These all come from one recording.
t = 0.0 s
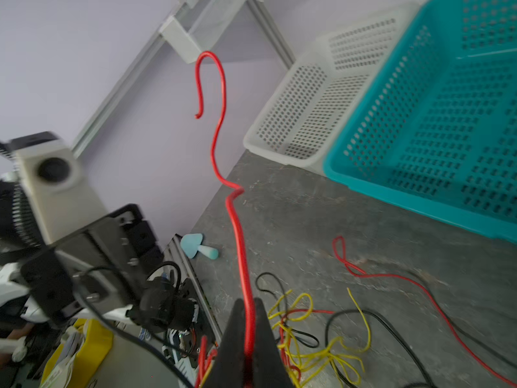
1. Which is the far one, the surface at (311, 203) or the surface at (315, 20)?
It's the surface at (315, 20).
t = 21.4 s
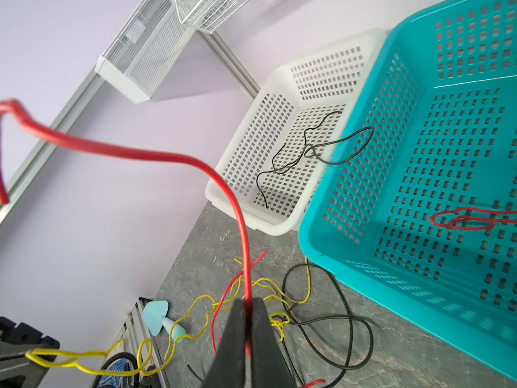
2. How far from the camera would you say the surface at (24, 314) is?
Estimated at 49.2 cm.
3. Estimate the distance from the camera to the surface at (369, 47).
I'd estimate 36.3 cm.
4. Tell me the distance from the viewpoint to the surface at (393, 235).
About 30.3 cm from the camera.
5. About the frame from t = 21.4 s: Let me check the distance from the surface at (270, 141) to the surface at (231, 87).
I'd say 30.0 cm.
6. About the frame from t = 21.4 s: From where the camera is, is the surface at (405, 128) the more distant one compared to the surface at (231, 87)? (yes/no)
No.
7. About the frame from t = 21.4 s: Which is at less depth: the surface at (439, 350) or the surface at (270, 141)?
The surface at (439, 350) is closest.
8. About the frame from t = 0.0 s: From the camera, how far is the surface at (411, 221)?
I'd estimate 33.0 cm.
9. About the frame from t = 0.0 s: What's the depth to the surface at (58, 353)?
Looks like 71.8 cm.
